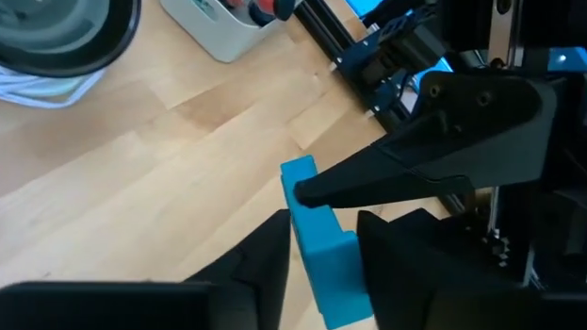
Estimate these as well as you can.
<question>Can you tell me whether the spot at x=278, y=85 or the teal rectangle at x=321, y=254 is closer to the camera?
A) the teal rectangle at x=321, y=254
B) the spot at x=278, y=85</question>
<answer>A</answer>
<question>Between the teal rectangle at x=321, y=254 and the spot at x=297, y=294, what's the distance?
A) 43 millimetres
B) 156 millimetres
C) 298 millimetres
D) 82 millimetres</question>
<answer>C</answer>
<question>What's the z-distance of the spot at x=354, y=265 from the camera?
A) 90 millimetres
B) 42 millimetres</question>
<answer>A</answer>
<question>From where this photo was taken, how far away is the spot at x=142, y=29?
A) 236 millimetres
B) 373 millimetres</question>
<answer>B</answer>
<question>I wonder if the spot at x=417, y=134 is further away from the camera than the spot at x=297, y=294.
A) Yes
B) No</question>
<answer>B</answer>
